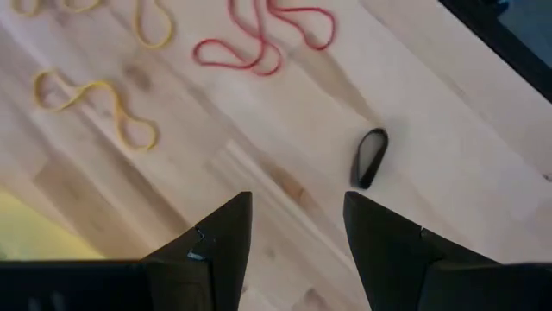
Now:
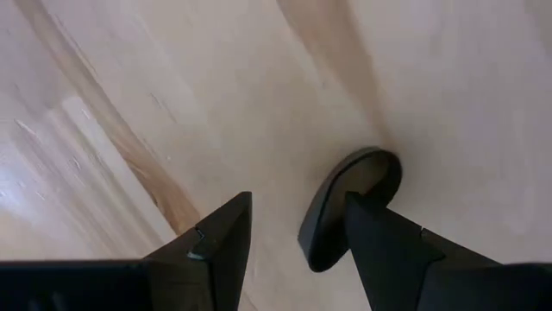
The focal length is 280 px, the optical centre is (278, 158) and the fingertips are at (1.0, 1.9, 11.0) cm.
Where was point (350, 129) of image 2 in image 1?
[358, 121]
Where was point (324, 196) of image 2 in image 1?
[355, 155]
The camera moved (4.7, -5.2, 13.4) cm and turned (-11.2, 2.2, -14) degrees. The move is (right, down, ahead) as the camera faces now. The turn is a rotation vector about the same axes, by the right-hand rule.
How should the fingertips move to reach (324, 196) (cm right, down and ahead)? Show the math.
In image 1: (355, 155)
Lens distortion: small
Corrected for the turn = (355, 155) rotated by (11.2, -2.2, 14) degrees = (350, 118)
Parallax in y = 118 - 196 = -78 px
Pixels from centre = 118 - 158 = -40 px
Depth = (focal length * move down - pixels from centre * move ahead) / parallax = (280 * (-5.2) - (-40) * 13.4) / (-78) = (-1456 - (-536)) / (-78) = -920 / (-78) = 11.8 cm
Right of the camera = (x - centre x) * depth / focal length = (324 - 278) * 11.8 / 280 = 1.9 cm
Down from the camera = (y - centre y) * depth / focal length = (196 - 158) * 11.8 / 280 = 1.6 cm
From the fingertips = (right, down, depth) - fingertips = (1.9, 1.6, 11.8) - (1.0, 1.9, 11.0) = (0.9, -0.3, 0.8) cm
Between the fingers? maybe
